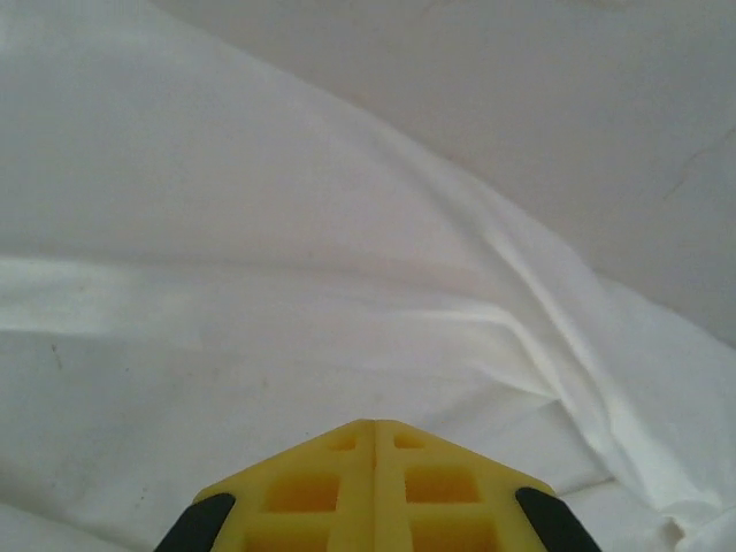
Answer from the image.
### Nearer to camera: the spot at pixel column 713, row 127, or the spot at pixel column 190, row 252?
the spot at pixel column 190, row 252

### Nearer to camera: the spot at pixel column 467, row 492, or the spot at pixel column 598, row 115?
the spot at pixel column 467, row 492

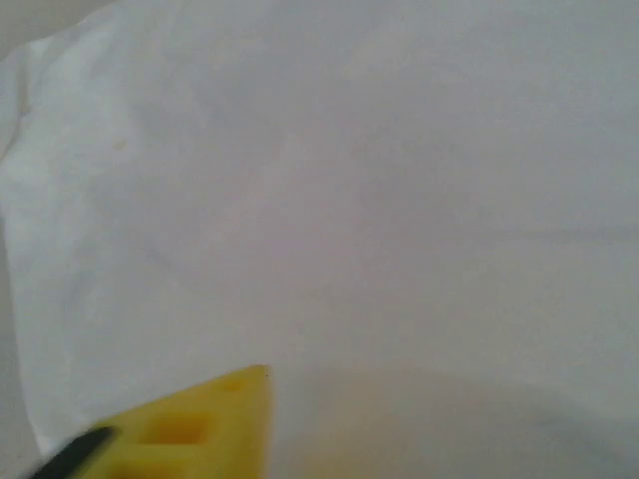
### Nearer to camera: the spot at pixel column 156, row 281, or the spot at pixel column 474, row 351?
the spot at pixel column 474, row 351

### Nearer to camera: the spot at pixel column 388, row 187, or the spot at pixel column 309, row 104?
the spot at pixel column 388, row 187

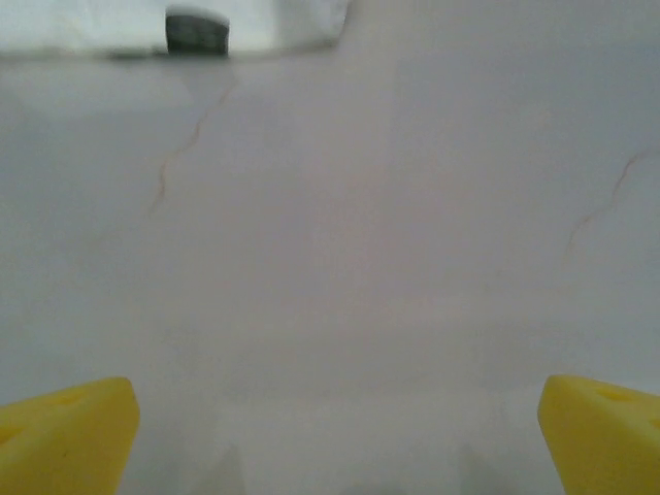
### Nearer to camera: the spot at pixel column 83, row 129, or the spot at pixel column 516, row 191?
the spot at pixel column 516, row 191

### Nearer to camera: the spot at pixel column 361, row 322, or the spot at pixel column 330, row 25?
the spot at pixel column 361, row 322

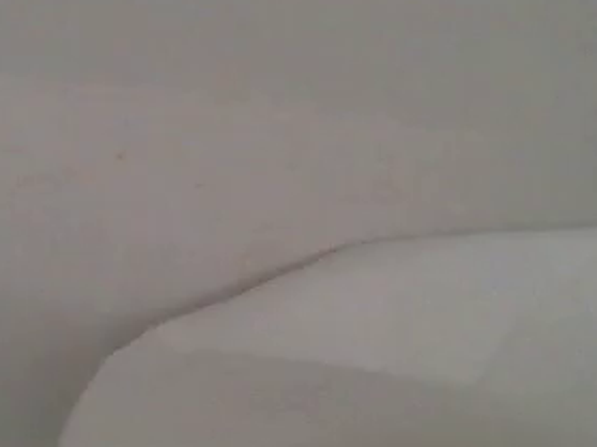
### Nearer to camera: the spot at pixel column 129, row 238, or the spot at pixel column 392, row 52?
the spot at pixel column 129, row 238

